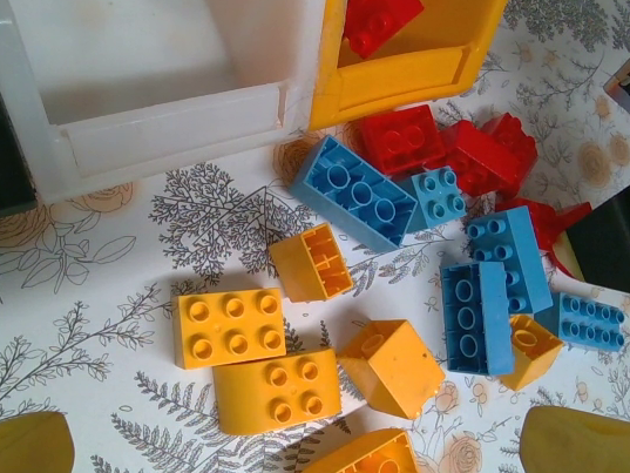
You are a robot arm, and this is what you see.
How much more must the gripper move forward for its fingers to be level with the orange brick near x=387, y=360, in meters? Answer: about 0.109 m
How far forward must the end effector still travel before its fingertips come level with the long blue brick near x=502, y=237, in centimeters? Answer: about 18.5 cm
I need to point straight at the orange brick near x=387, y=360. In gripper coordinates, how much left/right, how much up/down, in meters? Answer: 0.046 m to the right, 0.068 m down
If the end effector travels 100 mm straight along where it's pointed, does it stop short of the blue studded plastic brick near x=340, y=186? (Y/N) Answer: Y
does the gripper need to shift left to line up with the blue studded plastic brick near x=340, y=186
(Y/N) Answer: N
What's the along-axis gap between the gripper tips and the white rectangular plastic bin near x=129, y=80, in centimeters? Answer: about 16.1 cm
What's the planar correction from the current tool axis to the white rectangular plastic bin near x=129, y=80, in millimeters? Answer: 78 mm to the left, 56 mm up
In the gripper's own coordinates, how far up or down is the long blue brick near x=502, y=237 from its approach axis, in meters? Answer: 0.035 m down
